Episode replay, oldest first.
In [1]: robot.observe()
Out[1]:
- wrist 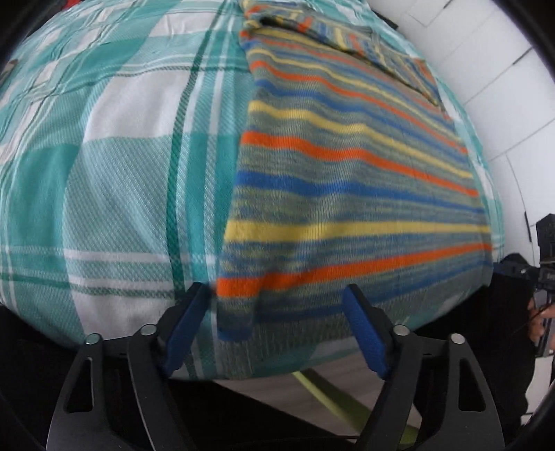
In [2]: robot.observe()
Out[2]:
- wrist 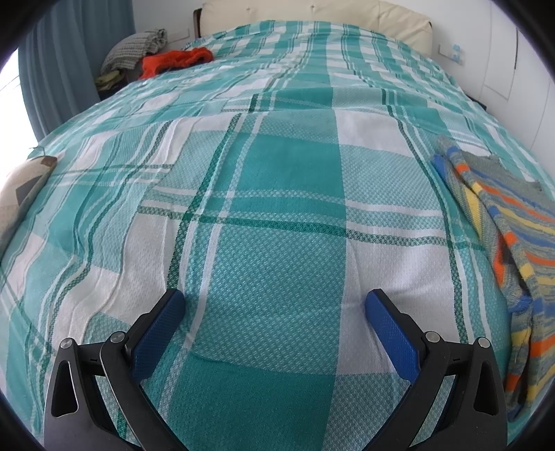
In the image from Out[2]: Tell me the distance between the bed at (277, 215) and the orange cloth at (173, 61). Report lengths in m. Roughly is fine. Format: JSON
{"result_m": 1.05}
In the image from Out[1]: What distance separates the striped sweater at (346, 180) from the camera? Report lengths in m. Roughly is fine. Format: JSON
{"result_m": 0.13}
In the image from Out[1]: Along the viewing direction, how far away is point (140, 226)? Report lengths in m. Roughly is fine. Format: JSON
{"result_m": 0.10}
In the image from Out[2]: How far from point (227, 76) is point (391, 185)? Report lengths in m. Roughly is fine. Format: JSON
{"result_m": 0.42}
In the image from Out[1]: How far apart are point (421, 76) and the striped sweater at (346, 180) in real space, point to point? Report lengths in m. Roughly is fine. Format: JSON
{"result_m": 0.42}
